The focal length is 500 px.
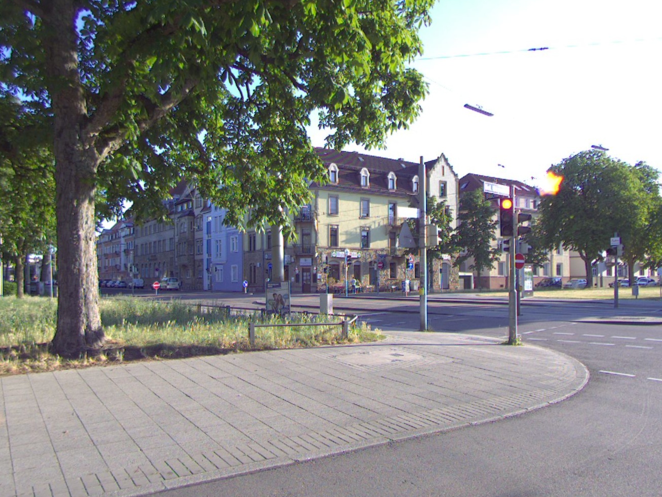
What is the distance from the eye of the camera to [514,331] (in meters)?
13.6

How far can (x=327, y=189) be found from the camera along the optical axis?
187 ft

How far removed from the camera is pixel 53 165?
7.39m

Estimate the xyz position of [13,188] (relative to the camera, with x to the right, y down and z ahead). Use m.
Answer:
(-7.71, -1.40, 11.77)

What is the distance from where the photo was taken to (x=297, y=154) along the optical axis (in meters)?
10.6

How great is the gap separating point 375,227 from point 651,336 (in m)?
49.1

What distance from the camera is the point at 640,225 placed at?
6476 cm

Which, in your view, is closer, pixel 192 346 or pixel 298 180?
pixel 192 346

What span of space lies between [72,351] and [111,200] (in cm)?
571

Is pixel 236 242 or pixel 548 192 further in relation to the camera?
pixel 236 242

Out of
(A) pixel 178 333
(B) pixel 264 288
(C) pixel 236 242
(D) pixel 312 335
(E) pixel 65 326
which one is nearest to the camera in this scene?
(E) pixel 65 326

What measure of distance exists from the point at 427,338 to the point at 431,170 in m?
58.2

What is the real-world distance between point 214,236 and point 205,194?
199ft

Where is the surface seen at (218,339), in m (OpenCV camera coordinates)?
(-2.01, 1.55, 8.70)

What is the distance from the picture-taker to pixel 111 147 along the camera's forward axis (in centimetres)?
867

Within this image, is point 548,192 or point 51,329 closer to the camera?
point 51,329

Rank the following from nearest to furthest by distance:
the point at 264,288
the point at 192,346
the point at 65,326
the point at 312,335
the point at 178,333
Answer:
the point at 65,326, the point at 192,346, the point at 178,333, the point at 312,335, the point at 264,288

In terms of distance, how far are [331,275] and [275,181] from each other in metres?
46.6

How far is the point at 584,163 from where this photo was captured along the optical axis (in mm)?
60251

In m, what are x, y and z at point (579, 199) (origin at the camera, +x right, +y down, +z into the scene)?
(28.42, -5.39, 59.25)

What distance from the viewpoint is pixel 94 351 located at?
23.8ft

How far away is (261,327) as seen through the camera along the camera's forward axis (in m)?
10.6

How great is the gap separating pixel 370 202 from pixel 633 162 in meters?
34.9
